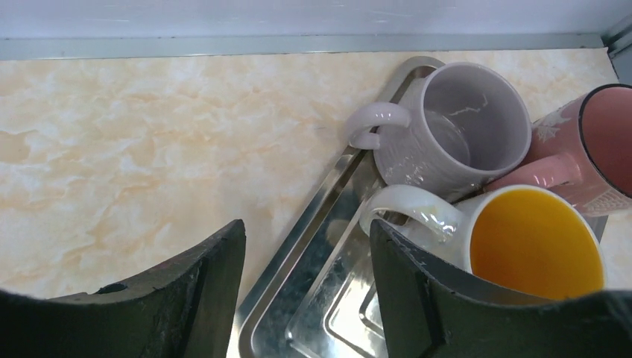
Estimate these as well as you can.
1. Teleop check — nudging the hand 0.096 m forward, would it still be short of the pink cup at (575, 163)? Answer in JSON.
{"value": false}
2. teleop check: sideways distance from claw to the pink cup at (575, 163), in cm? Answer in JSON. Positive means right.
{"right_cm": 17.3}
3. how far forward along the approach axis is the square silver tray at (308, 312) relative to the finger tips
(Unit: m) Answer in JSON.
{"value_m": 0.006}
